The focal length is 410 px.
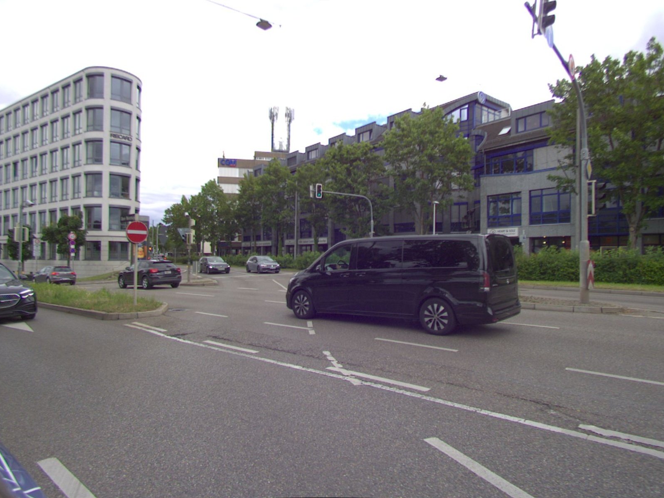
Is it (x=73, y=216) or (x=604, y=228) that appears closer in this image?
(x=604, y=228)

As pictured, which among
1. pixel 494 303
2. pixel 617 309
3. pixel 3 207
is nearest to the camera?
pixel 494 303

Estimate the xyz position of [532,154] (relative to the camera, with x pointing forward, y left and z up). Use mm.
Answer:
(33914, -16315, 7470)

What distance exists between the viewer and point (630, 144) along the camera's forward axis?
23.1m

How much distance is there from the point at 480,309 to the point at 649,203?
23136 millimetres

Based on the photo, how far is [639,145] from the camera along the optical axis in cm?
2324

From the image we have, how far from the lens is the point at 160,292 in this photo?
19672 mm

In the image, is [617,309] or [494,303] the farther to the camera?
[617,309]

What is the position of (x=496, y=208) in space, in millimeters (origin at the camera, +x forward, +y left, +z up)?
(35750, -14144, 3409)

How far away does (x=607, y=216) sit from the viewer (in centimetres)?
2967

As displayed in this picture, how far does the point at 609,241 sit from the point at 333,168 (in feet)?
80.5

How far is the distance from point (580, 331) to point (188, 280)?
1755 cm

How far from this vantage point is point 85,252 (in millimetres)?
43727

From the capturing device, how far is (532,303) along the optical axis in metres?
6.47

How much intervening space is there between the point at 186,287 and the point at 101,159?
35.4 meters

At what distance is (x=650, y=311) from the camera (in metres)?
10.6

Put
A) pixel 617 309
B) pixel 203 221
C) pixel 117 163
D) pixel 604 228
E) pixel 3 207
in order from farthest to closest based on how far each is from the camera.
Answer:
pixel 203 221
pixel 3 207
pixel 117 163
pixel 604 228
pixel 617 309

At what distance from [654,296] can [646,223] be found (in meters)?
13.2

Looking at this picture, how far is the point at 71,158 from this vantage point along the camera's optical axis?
45.3 metres

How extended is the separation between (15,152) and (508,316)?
220 ft

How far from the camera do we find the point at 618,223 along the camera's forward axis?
2912 cm

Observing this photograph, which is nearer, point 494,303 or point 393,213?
point 494,303

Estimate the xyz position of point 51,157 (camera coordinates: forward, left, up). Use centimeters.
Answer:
(4848, 3315, 1046)
